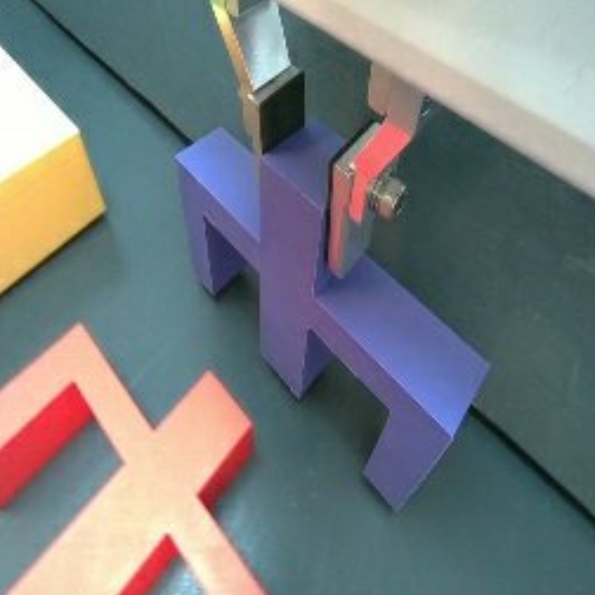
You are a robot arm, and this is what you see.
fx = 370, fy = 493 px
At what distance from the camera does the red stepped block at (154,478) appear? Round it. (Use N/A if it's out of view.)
16 centimeters

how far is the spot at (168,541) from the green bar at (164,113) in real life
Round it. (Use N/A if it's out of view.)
N/A

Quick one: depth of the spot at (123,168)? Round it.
28 centimeters

